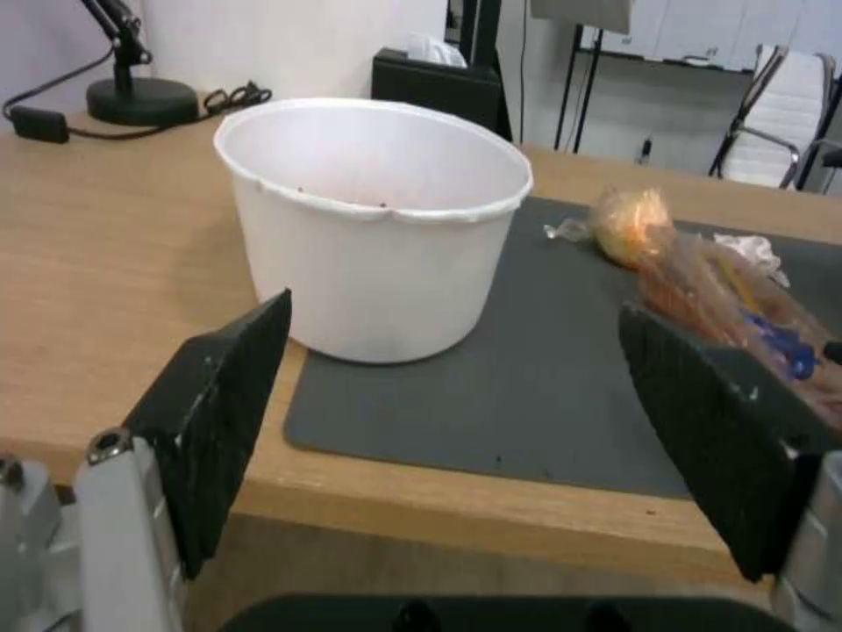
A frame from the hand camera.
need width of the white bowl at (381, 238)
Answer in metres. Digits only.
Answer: 0.178
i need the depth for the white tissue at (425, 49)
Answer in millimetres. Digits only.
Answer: 710
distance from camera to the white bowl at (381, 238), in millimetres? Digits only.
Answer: 245
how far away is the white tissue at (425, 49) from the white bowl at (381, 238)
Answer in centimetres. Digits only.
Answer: 55.5
